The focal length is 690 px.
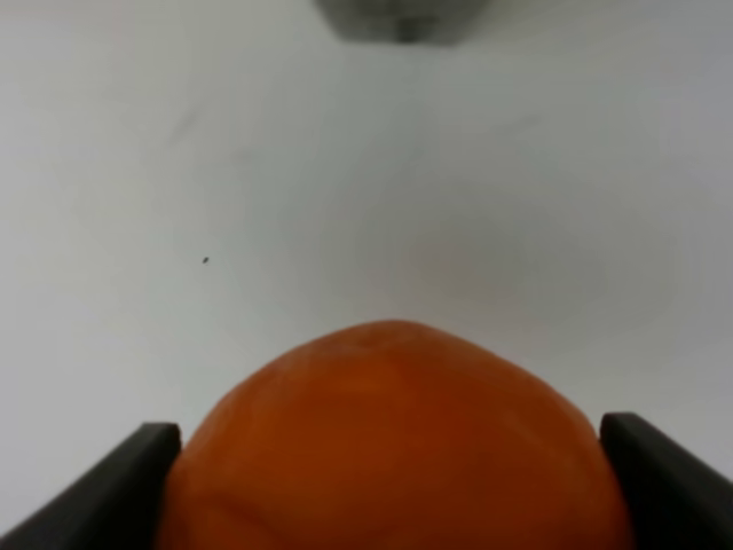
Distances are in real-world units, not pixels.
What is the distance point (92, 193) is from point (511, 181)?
0.116 metres

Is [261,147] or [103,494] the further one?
[261,147]

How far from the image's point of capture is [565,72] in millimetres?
186

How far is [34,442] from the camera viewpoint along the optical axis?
0.207 meters

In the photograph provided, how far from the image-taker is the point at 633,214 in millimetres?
194

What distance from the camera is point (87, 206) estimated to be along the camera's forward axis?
193 millimetres

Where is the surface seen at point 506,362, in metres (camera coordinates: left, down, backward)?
(-0.038, 0.022, -0.186)

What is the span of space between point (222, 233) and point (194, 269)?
0.53 inches

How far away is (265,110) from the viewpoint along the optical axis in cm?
18.8

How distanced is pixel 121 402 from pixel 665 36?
183 mm

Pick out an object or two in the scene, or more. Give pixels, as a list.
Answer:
- orange [395, 425]

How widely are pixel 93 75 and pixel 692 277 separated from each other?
6.87 inches

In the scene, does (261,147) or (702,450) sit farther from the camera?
(261,147)

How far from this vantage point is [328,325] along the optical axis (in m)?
0.200

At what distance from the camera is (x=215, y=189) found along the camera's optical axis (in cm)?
19.2

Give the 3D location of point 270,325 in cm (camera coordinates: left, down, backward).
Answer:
(2.7, 1.3, -20.0)

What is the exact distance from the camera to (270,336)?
20.1cm
